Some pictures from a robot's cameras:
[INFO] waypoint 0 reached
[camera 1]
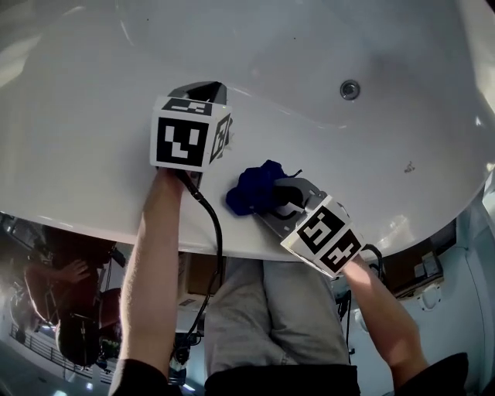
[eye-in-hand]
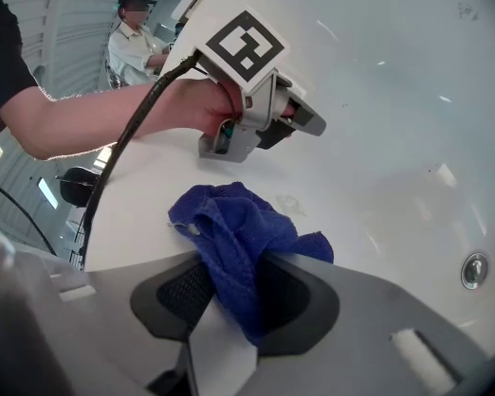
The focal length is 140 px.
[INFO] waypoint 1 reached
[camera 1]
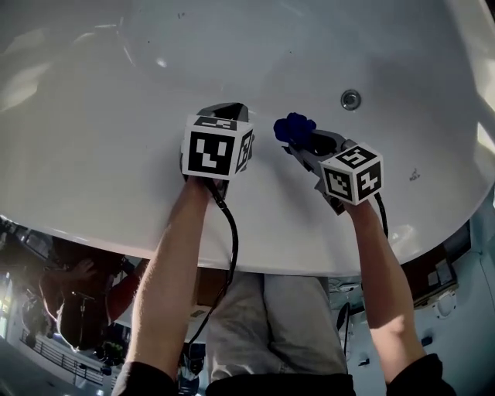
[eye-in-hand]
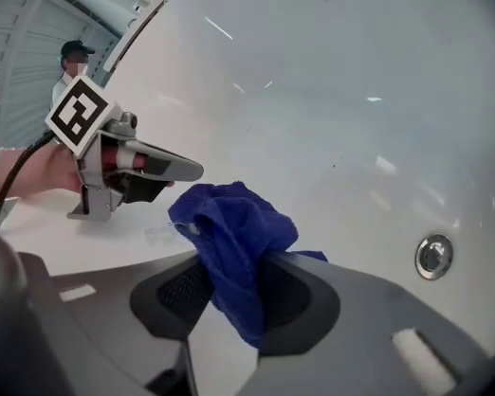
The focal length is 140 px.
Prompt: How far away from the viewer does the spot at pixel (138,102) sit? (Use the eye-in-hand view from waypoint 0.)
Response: Approx. 5.0 inches.

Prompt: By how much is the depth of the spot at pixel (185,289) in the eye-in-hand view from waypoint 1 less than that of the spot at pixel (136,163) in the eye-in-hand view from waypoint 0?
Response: 3.1 inches.

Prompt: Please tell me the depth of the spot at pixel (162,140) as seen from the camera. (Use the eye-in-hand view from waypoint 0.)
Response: Approx. 7.5 inches.

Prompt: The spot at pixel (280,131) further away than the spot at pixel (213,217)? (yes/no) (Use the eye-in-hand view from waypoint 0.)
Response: Yes.

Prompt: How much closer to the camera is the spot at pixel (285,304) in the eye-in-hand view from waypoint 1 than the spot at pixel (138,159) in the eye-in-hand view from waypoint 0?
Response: 3.1 inches.

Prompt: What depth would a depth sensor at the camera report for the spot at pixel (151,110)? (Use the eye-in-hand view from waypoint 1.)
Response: Approx. 16.6 inches.

